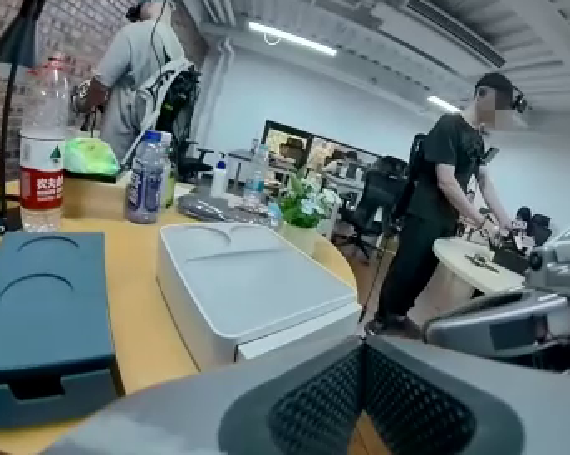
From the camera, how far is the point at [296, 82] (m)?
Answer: 3.906
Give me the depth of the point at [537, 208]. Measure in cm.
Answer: 242.1
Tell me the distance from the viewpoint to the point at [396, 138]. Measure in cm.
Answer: 402.4
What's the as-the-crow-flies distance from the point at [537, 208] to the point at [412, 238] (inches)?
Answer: 121.7
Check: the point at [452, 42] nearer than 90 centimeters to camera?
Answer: no
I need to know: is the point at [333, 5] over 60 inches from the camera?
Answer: yes
